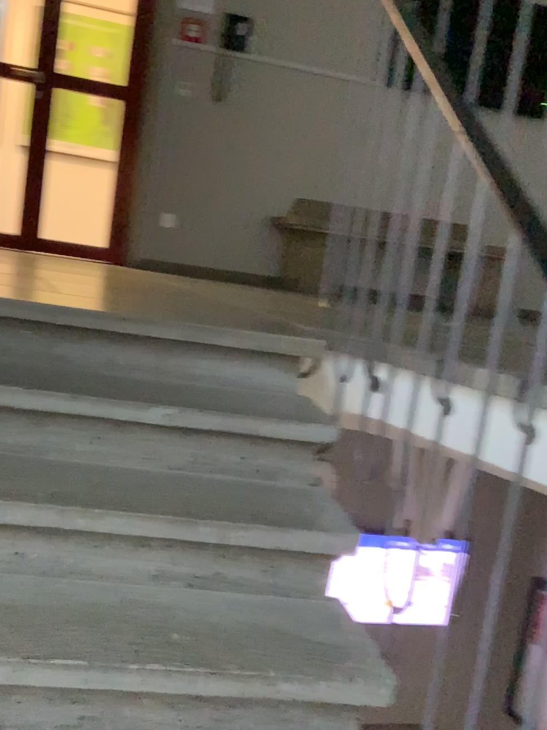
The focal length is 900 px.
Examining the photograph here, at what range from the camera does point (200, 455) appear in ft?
6.68

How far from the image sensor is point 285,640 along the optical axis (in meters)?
1.64

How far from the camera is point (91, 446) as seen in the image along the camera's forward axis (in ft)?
6.51

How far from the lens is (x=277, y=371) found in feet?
7.65

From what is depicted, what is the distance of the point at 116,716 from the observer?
4.86 ft

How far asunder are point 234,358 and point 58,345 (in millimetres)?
454

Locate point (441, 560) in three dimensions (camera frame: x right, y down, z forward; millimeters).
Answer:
(294, 344, 1583)

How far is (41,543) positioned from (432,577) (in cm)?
74

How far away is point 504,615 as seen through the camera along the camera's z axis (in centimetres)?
125

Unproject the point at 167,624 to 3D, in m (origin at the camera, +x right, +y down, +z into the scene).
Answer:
(-0.19, 0.47, 1.62)

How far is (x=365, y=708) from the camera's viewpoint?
150 centimetres

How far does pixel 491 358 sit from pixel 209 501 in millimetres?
645

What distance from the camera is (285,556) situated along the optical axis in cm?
185

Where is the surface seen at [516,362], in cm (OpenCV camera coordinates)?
(57, 0, 217)

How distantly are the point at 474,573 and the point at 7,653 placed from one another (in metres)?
0.76

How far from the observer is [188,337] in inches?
91.9
